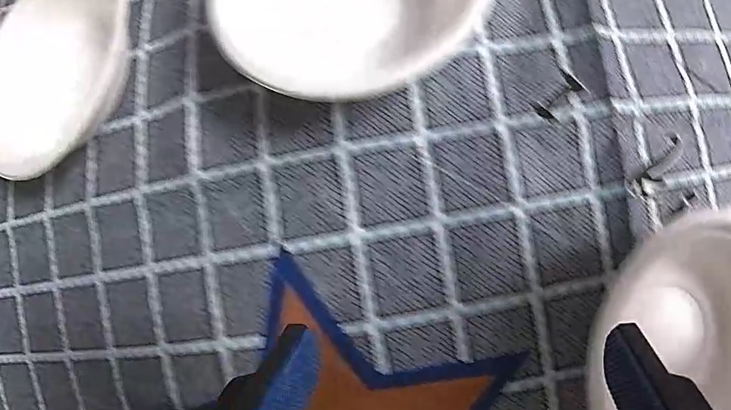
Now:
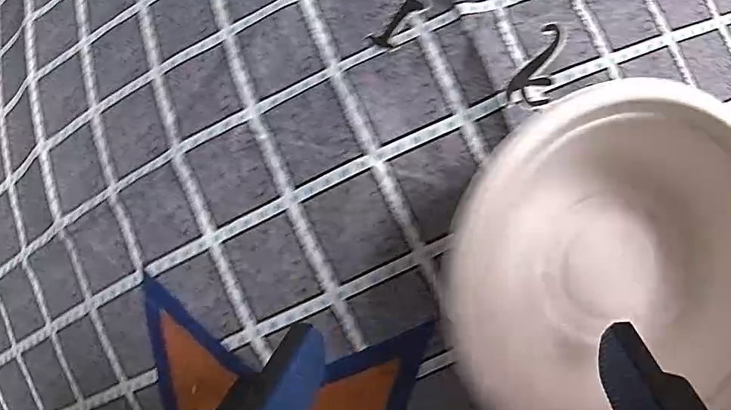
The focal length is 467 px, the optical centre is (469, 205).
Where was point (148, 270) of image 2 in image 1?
[286, 247]
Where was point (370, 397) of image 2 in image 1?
[455, 402]
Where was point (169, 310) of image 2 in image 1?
[295, 287]
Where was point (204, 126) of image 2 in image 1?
[373, 135]
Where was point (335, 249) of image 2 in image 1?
[467, 273]
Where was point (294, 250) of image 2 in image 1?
[430, 265]
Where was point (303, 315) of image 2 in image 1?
[424, 323]
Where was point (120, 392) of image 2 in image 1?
[213, 347]
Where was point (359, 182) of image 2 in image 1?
[501, 224]
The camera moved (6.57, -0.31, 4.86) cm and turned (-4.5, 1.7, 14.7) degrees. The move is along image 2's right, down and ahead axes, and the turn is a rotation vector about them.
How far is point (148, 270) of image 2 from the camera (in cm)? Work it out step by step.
In image 1: (286, 247)
Lens distortion: too large to triangulate
Depth by eye: about 21.1 cm
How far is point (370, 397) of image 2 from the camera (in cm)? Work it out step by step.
In image 1: (455, 402)
Lens distortion: too large to triangulate
Depth by eye: about 22.5 cm
